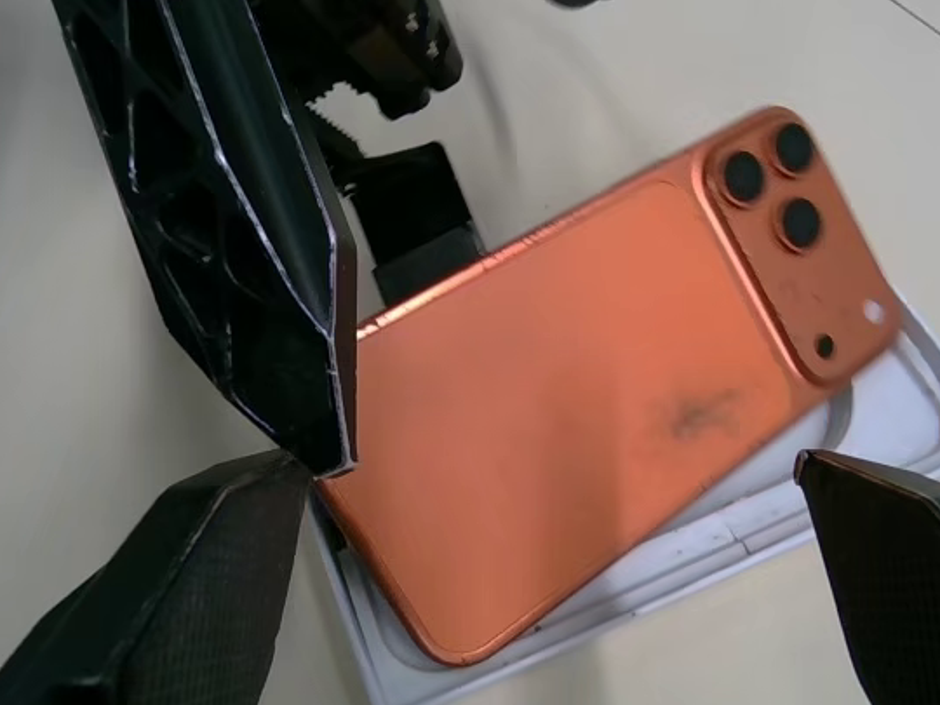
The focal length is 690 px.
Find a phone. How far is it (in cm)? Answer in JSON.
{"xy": [564, 390], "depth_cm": 15.6}
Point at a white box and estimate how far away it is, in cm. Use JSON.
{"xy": [913, 415], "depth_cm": 20.1}
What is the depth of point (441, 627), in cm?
14.9
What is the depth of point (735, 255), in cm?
17.4
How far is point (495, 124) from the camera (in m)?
0.258
